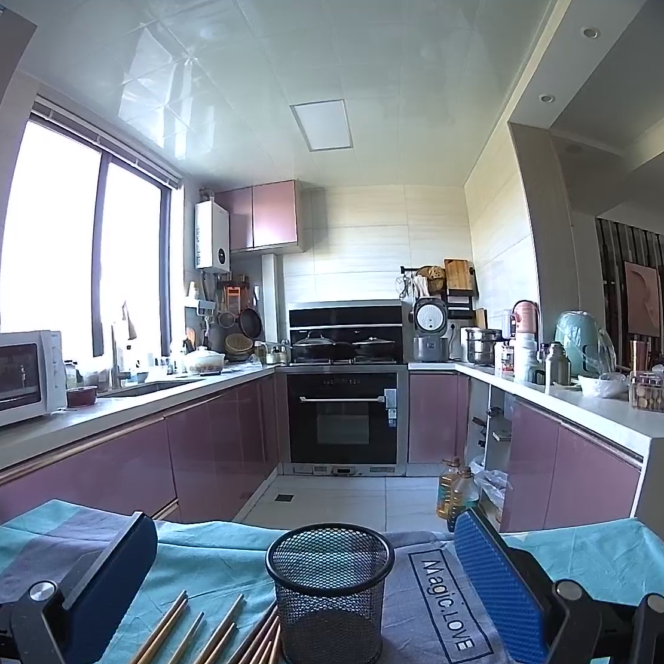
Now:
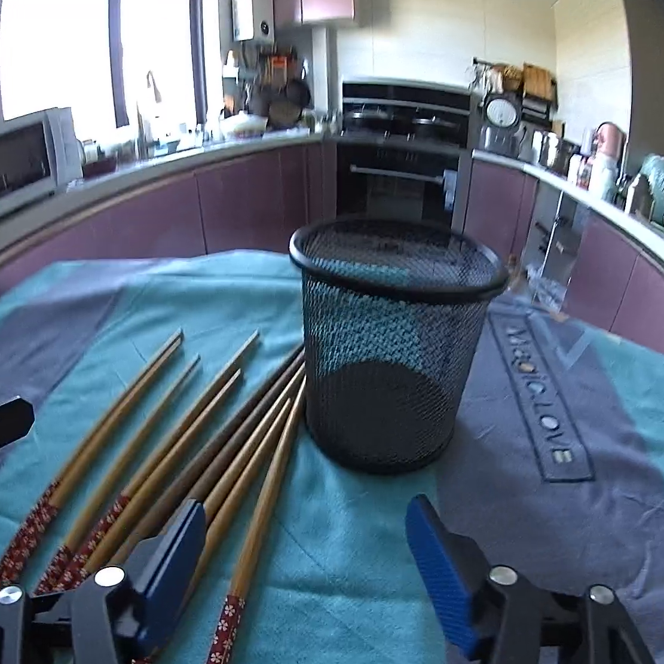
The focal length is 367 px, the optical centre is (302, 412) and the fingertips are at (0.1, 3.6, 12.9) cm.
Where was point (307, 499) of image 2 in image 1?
out of view
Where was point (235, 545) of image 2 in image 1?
out of view
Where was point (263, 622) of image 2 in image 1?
out of view
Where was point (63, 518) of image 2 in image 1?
out of view
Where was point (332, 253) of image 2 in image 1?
[290, 555]
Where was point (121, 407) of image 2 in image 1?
[152, 645]
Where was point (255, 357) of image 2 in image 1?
[243, 612]
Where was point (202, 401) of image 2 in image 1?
[212, 645]
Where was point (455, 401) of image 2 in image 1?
[376, 632]
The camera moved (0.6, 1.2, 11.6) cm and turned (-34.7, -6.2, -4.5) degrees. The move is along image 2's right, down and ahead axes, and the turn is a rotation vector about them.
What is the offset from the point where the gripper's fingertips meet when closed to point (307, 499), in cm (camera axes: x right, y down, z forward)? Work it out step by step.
Match in image 1: out of view, so can't triangulate
Estimated depth: about 16.0 cm
Right of the camera = (x - centre x) * depth / focal length = (307 - 302) * 16.0 / 367 = 0.2 cm
Down from the camera = (y - centre y) * depth / focal length = (499 - 412) * 16.0 / 367 = 3.8 cm
Offset = (right, down, depth) - fingertips = (0.2, 3.8, 16.0) - (0.1, 3.6, 12.9) = (0.1, 0.2, 3.1) cm
If I closed now, would that point be between the fingertips? no
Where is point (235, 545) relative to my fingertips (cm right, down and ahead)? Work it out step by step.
Match in image 1: out of view, so can't triangulate
Estimated depth: about 14.5 cm
Right of the camera: about -2.8 cm
Down from the camera: about 5.6 cm
Offset = (right, down, depth) - fingertips = (-2.8, 5.6, 14.5) - (0.1, 3.6, 12.9) = (-2.9, 2.0, 1.6) cm
If I closed now, would that point be between the fingertips? no
